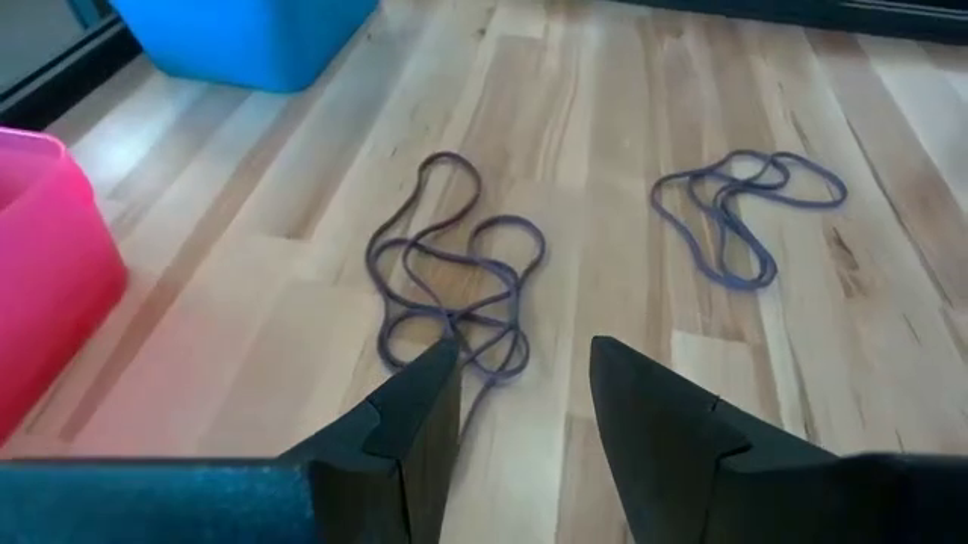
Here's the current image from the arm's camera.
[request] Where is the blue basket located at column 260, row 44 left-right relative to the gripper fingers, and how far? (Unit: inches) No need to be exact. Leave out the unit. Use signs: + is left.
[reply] 6
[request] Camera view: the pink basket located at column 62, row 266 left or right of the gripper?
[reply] left
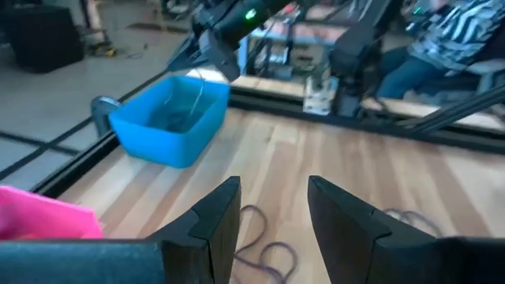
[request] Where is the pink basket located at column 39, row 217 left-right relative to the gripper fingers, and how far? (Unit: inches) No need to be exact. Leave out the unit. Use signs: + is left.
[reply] 9
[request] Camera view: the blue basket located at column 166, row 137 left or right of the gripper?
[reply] left
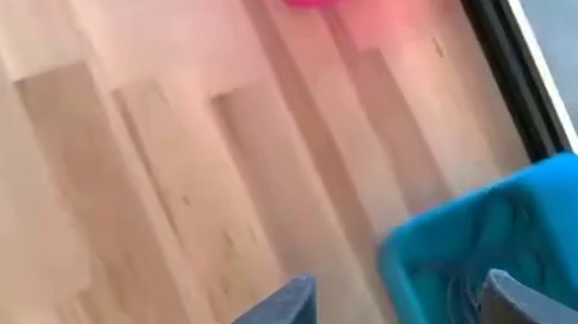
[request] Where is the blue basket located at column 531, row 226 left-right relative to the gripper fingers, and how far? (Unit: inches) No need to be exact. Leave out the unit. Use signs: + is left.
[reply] -4
